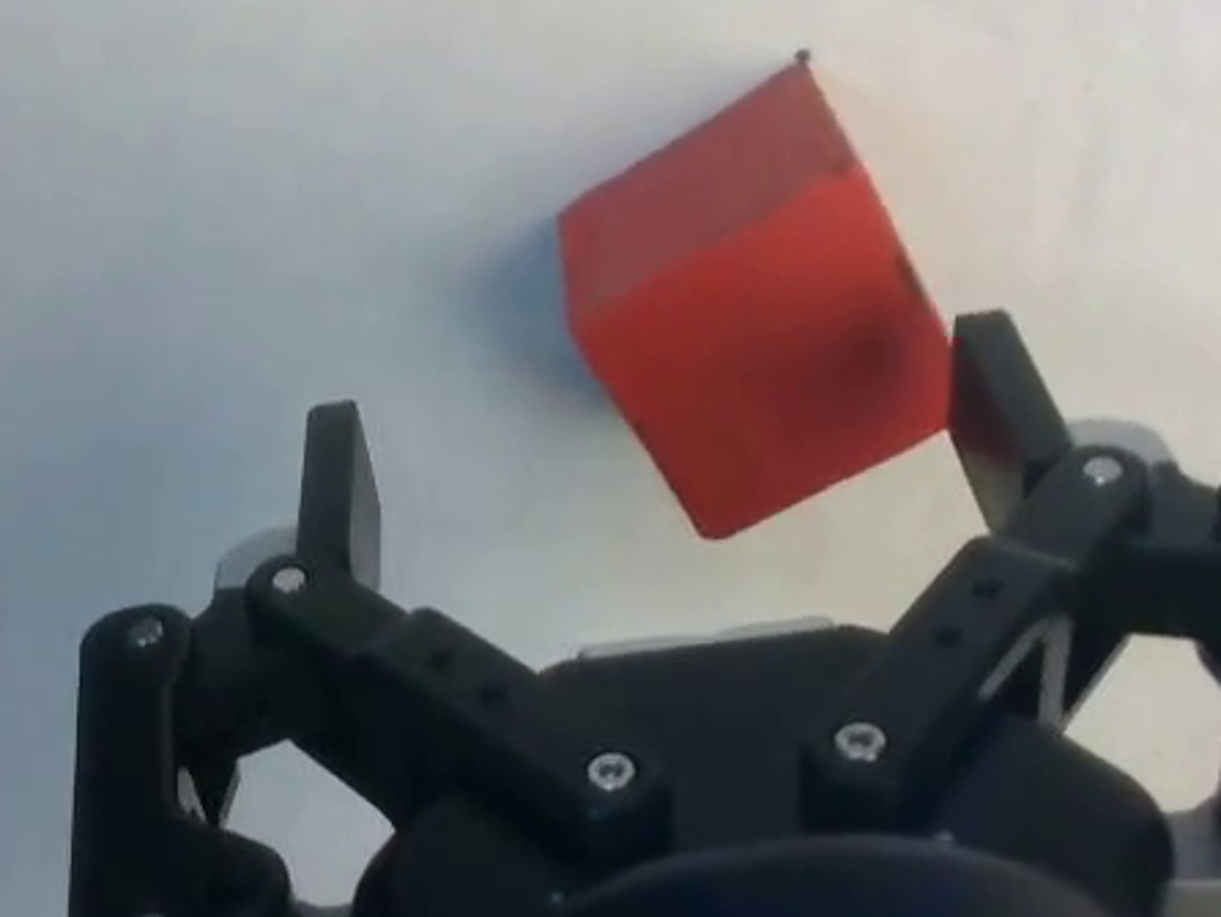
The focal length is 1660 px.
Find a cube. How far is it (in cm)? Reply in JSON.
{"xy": [754, 302], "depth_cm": 25.2}
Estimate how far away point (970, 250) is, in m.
0.301
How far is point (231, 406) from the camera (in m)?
0.322
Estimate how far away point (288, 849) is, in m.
0.386
